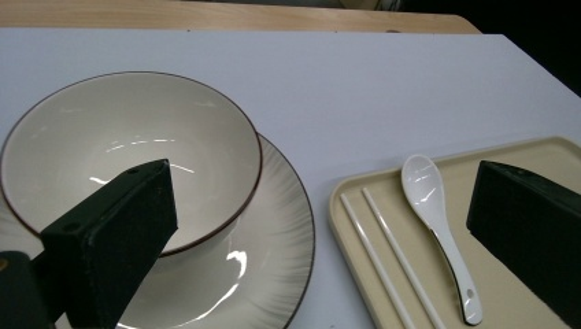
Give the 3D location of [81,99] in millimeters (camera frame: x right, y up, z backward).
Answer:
(-113, 35, -160)

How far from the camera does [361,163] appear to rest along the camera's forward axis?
0.280 metres

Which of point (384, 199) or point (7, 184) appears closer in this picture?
point (7, 184)

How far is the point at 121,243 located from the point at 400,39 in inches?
19.29

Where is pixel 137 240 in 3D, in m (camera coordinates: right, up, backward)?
(-0.037, -0.018, -0.072)

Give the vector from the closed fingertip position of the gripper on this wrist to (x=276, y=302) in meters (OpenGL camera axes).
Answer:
(-0.018, -0.072, -0.058)

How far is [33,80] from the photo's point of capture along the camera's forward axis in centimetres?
24.1

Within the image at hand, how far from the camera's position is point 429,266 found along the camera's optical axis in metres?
0.230

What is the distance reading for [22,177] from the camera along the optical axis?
0.421 feet

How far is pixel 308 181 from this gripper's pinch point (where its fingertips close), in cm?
13.8

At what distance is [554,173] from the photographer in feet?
1.144

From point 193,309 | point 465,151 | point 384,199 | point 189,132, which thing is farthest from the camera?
point 465,151

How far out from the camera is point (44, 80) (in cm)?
24.3

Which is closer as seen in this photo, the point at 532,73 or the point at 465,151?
the point at 465,151

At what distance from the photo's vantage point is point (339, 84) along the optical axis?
0.347 m

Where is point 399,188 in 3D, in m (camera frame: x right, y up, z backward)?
(0.098, -0.022, -0.268)

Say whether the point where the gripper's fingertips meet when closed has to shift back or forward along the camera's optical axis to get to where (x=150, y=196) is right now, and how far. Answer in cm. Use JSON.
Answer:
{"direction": "back", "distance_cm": 3.7}

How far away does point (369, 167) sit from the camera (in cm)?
27.9

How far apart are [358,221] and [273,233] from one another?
0.230 ft

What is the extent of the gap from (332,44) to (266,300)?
332 mm

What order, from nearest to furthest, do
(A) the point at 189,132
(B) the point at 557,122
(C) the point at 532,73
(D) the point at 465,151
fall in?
(A) the point at 189,132, (D) the point at 465,151, (B) the point at 557,122, (C) the point at 532,73

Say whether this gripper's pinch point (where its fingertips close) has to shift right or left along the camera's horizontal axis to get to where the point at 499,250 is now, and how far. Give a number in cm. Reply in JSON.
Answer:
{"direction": "right", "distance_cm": 4.7}

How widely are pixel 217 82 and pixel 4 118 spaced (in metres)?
0.164

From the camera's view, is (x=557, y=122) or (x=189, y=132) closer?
(x=189, y=132)

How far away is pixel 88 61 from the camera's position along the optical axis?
0.269m

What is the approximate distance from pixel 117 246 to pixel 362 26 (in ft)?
1.695

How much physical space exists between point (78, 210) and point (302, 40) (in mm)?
367
